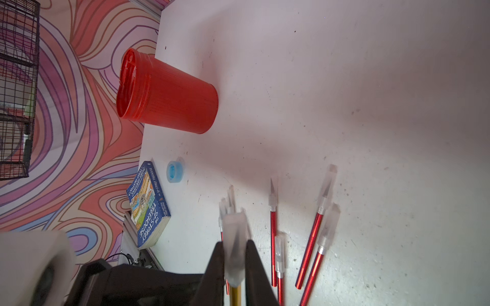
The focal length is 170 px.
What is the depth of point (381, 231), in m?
0.171
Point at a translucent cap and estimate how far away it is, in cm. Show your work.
Position in the image: (325, 199)
Opposite edges: (320, 214), (335, 165)
Size in the image = √((335 − 320)² + (214 − 165)²) = 51 px
Physical size ≈ 5.8 cm
Distance = focal length × physical size ÷ size in the image = 170 × 5.8 ÷ 51 = 19.3 cm
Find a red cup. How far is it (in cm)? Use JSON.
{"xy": [166, 98], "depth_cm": 27.4}
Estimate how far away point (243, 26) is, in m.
0.324
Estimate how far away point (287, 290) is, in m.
0.227
